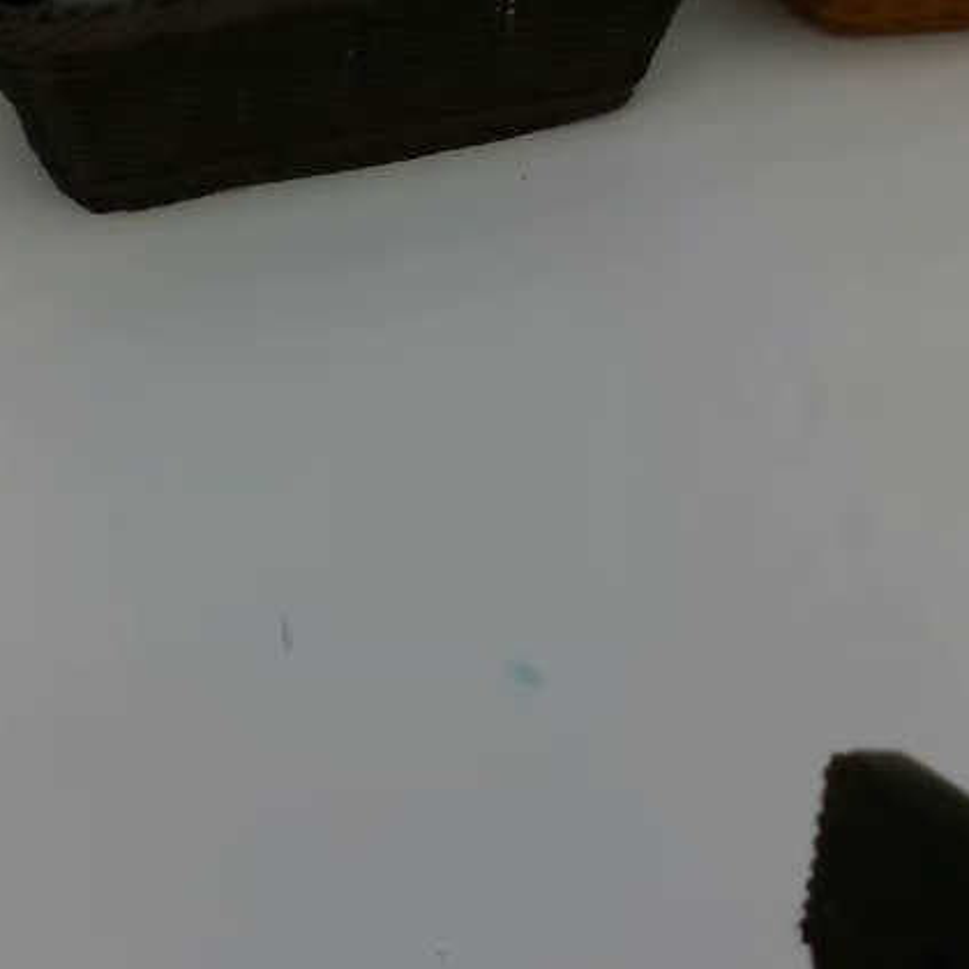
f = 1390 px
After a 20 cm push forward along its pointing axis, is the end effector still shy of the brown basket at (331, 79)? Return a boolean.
true
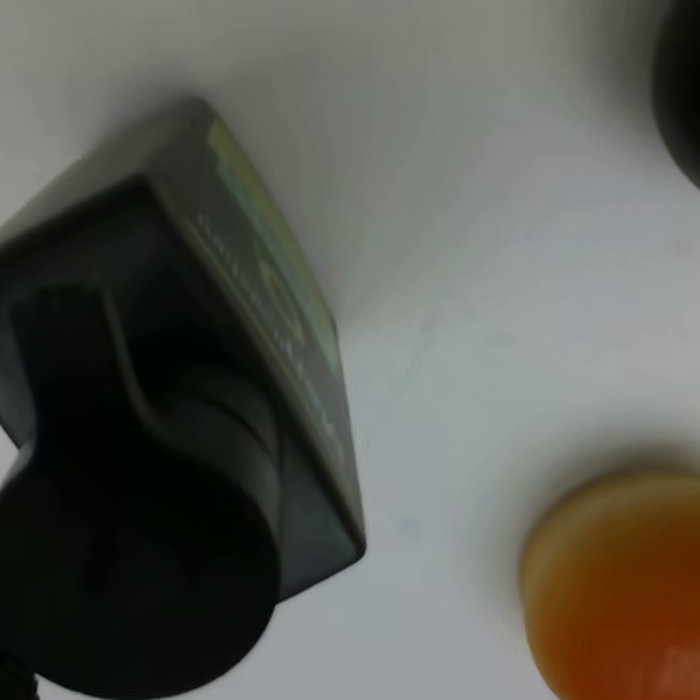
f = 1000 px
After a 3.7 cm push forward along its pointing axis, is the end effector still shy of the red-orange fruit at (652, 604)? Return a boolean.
true
